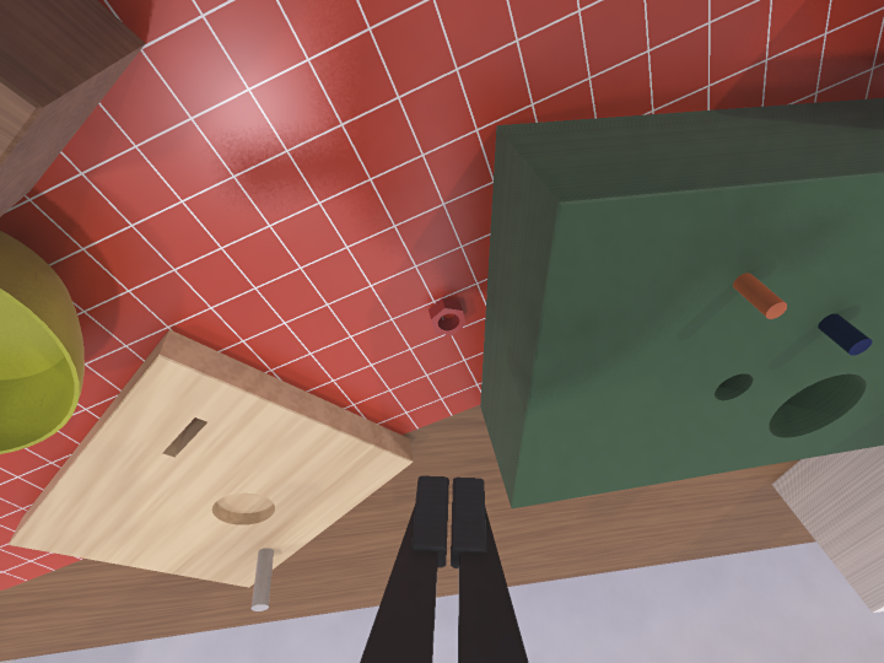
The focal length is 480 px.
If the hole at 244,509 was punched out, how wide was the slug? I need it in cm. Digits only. 2.9
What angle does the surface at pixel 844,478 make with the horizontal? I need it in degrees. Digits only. 90
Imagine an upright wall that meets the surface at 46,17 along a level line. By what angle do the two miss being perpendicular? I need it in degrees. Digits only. 90
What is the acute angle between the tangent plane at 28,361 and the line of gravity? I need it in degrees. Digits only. 90
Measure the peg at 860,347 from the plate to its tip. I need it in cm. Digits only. 1.2
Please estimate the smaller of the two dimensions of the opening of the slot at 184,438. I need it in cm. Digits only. 0.5
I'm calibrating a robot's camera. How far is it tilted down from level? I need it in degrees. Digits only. 49
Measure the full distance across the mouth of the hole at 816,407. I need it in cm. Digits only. 3.6
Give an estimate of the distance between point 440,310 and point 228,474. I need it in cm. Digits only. 12.2
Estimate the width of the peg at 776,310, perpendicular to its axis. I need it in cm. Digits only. 0.5
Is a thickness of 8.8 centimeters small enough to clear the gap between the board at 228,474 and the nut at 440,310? no
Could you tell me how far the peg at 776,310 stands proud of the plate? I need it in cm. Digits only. 1.3
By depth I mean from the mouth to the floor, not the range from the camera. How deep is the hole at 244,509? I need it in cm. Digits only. 0.6
